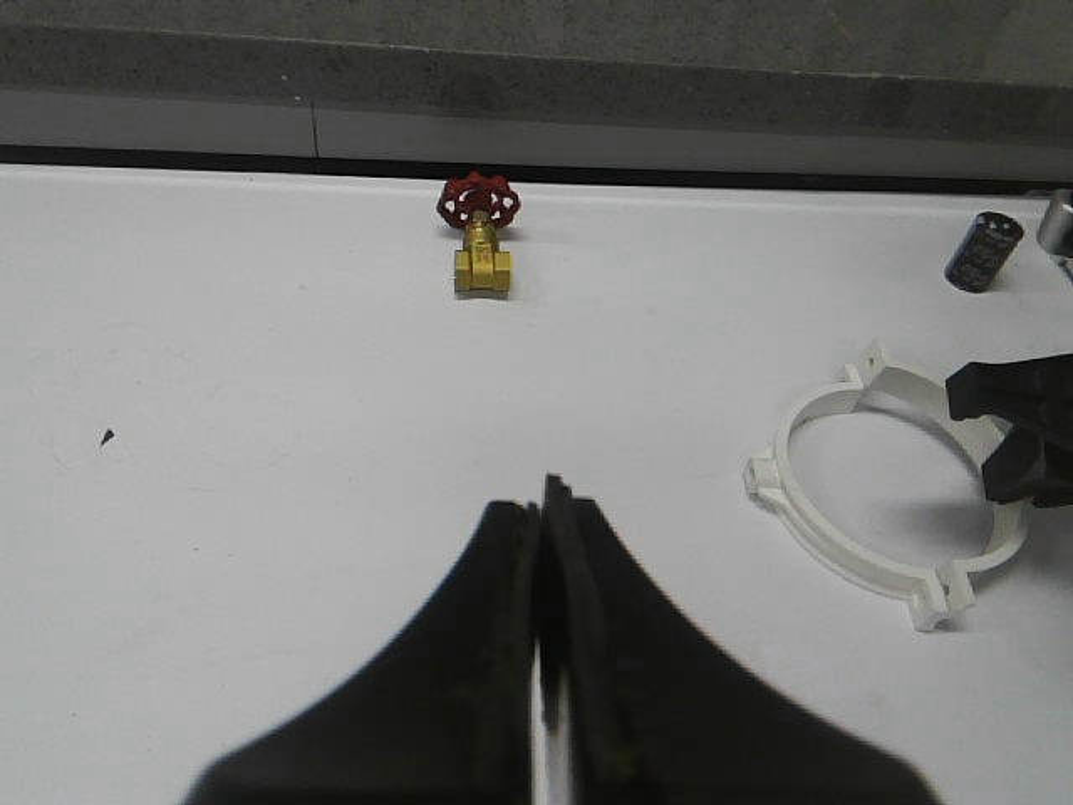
the small black cylinder at (x=993, y=235) broader than 0.06 m
Answer: No
How much distance separates the camera from the small black cylinder at (x=993, y=235)? (in m) Answer in a sentence.
Answer: The depth at the small black cylinder at (x=993, y=235) is 0.516 m.
